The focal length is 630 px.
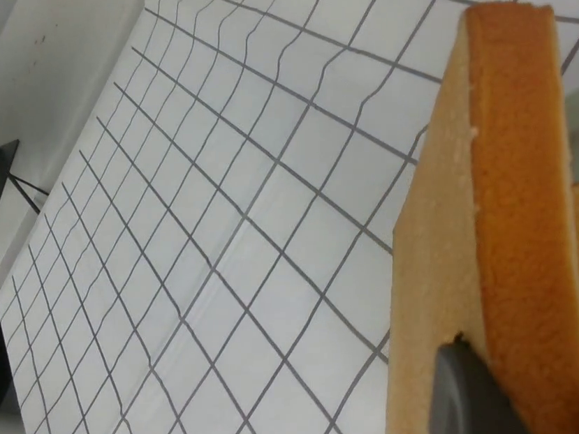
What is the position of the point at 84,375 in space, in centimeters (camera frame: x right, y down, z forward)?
(-15.6, 12.1, 47.4)

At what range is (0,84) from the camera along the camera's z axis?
0.90 metres

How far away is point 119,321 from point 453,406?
0.41 m

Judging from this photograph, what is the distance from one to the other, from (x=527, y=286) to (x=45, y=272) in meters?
0.57

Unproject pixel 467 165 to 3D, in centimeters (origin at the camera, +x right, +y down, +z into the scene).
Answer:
(3.2, -0.9, 11.7)

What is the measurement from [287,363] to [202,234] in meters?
0.13

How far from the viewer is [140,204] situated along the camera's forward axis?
0.51 m

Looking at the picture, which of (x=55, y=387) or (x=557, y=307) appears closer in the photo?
(x=557, y=307)

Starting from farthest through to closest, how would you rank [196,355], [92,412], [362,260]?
[92,412], [196,355], [362,260]

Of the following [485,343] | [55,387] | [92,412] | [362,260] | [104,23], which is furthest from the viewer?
[104,23]

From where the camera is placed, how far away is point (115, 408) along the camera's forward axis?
0.43 m

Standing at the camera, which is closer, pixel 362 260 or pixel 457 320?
pixel 457 320

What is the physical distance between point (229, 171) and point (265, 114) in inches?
1.80

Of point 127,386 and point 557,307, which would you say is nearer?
point 557,307

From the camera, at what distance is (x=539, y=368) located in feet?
0.32

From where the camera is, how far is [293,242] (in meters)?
0.36

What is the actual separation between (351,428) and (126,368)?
8.29 inches

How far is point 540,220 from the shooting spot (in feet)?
0.35

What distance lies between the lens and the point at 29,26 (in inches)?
34.36

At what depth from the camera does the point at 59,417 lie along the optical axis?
47.9cm

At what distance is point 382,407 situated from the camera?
273mm

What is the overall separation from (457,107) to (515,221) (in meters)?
0.03

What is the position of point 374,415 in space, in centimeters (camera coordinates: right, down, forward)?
(3.7, 8.6, 27.4)
